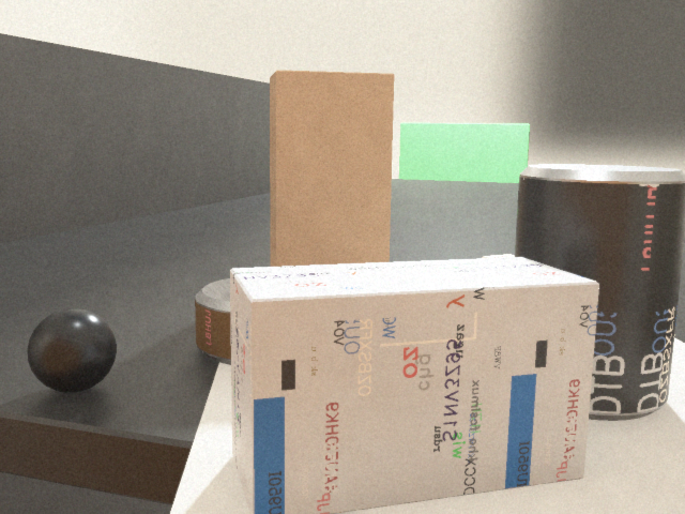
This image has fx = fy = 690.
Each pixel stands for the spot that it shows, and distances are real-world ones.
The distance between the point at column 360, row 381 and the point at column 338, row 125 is 31.9 cm.
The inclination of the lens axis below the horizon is 10°.
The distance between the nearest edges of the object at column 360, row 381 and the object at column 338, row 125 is 24.5 cm.
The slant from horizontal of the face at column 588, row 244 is 90°.
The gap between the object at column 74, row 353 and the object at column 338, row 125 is 18.9 cm.
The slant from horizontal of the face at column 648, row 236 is 90°.
